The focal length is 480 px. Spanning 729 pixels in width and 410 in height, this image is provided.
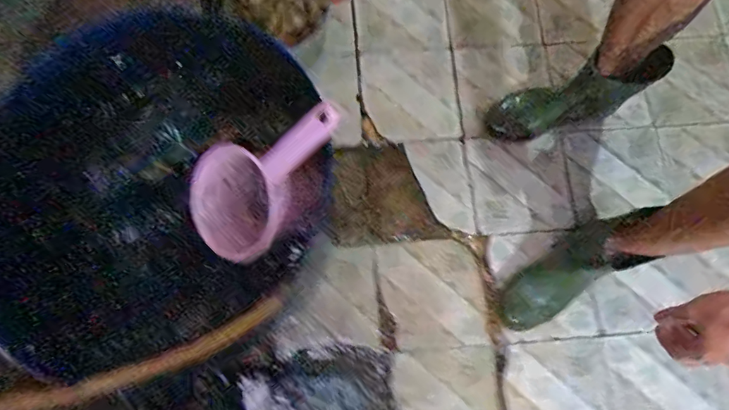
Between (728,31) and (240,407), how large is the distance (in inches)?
49.29

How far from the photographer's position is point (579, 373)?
2.868 ft

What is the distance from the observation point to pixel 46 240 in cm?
82.7

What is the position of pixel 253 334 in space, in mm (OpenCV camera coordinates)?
(-194, 228, 840)

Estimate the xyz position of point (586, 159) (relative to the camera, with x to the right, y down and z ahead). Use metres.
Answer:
(0.443, -0.091, 0.959)

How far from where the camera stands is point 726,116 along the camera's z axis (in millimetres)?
1006

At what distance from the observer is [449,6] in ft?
3.38

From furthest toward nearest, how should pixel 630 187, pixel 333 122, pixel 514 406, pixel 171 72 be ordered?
pixel 630 187 → pixel 514 406 → pixel 171 72 → pixel 333 122

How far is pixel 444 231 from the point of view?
3.030ft

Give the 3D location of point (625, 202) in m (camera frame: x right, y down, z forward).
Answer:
(0.511, -0.005, 0.939)

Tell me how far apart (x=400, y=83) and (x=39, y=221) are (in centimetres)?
70.1

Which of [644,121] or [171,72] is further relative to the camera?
[644,121]

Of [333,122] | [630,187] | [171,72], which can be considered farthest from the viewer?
[630,187]

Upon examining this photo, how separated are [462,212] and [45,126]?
2.433ft

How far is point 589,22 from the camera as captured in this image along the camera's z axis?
40.60 inches

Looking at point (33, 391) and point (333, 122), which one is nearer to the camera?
point (333, 122)

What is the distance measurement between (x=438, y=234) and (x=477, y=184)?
5.04 inches

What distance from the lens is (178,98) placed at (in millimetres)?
819

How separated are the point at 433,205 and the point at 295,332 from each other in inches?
13.90

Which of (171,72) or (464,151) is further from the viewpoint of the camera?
(464,151)

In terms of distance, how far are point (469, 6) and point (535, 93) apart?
9.80 inches

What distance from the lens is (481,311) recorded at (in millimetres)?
905

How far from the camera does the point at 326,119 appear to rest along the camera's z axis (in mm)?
518
